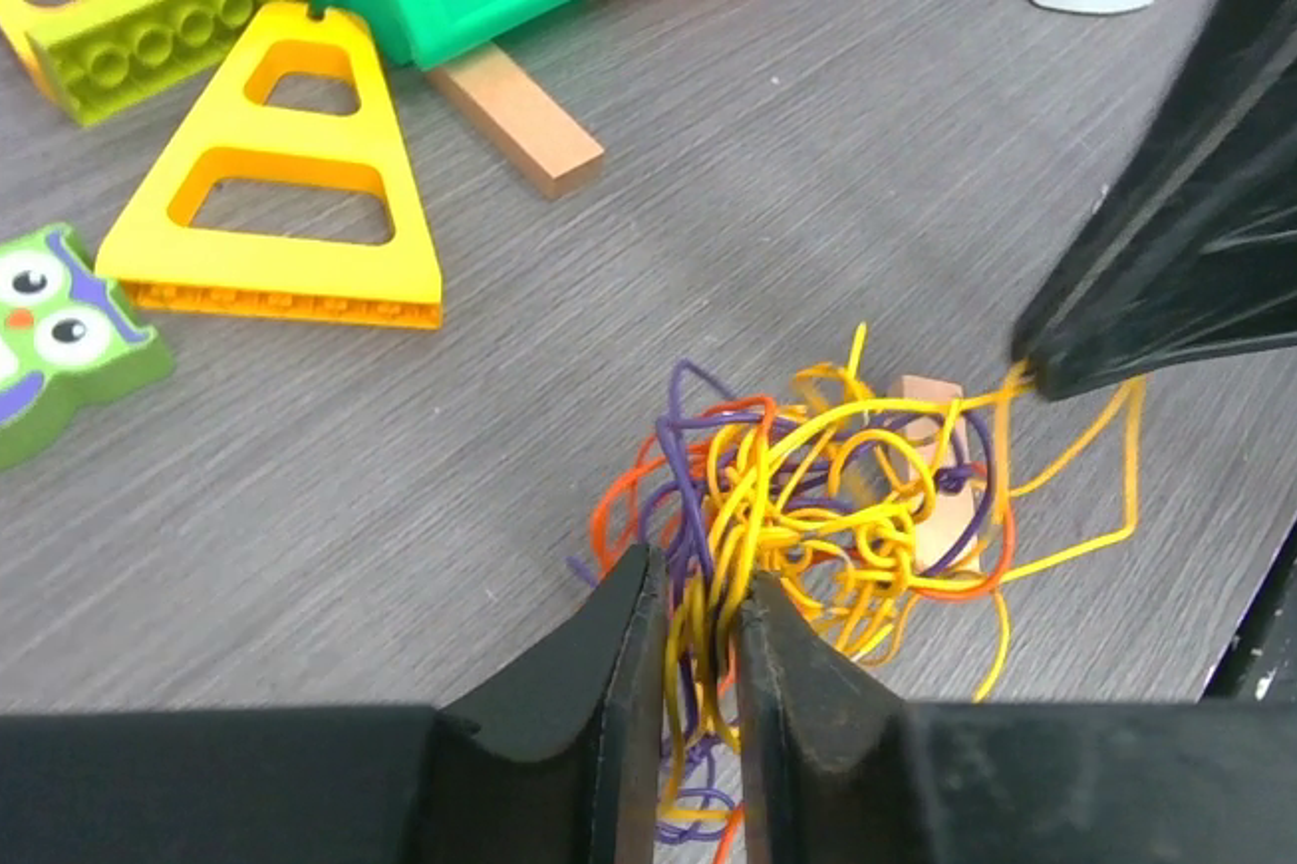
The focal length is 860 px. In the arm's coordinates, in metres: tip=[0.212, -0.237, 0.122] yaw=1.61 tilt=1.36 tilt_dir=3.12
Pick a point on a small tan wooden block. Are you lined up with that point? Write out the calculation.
Small tan wooden block: at (491, 90)
Where the gripper would land, going straight down: (606, 718)
Offset right in the picture ≈ -0.058 m
Offset up in the picture ≈ 0.220 m
Picture right, in the arm's axes = (cos(yaw), sin(yaw)) = (cos(1.61), sin(1.61)) = (-0.039, 0.999)
Picture up, in the arm's axes = (-sin(yaw), cos(yaw)) = (-0.999, -0.039)
Move = offset right * picture right + offset up * picture up = -0.058 * (-0.039, 0.999) + 0.220 * (-0.999, -0.039) = (-0.218, -0.067) m
New position = tip + move = (0.212, -0.237) + (-0.218, -0.067) = (-0.006, -0.304) m
Length of the move = sqrt((-0.218)^2 + (-0.067)^2) = 0.228 m
Lined up (within 0.02 m)? 0.228 >= 0.02, so no
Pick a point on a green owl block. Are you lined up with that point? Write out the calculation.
Green owl block: at (12, 336)
Where the gripper would land, going straight down: (606, 718)
Offset right in the picture ≈ -0.168 m
Offset up in the picture ≈ 0.087 m
Picture right, in the arm's axes = (cos(yaw), sin(yaw)) = (cos(1.61), sin(1.61)) = (-0.039, 0.999)
Picture up, in the arm's axes = (-sin(yaw), cos(yaw)) = (-0.999, -0.039)
Move = offset right * picture right + offset up * picture up = -0.168 * (-0.039, 0.999) + 0.087 * (-0.999, -0.039) = (-0.080, -0.171) m
New position = tip + move = (0.212, -0.237) + (-0.080, -0.171) = (0.132, -0.408) m
Length of the move = sqrt((-0.080)^2 + (-0.171)^2) = 0.189 m
Lined up (within 0.02 m)? 0.189 >= 0.02, so no
